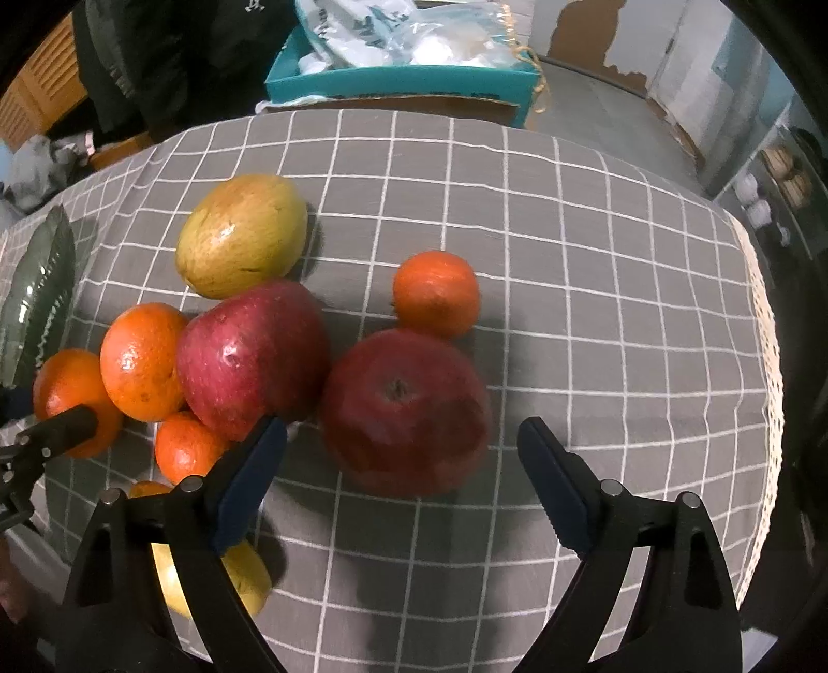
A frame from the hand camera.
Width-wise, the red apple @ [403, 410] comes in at 6.3cm.
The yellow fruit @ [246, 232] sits 12.4cm from the camera.
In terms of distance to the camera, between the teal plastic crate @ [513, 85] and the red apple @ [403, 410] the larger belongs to the teal plastic crate.
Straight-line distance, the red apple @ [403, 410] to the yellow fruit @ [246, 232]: 10.0cm.
